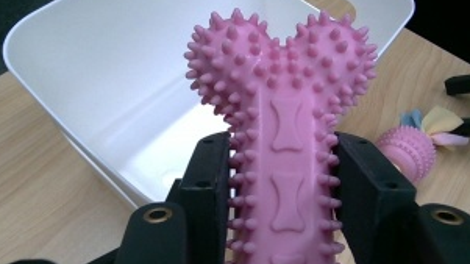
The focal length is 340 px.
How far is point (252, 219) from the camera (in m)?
0.073
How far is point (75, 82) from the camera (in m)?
0.268
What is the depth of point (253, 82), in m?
0.083
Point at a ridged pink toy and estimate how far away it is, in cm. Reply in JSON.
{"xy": [405, 144], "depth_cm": 30.6}
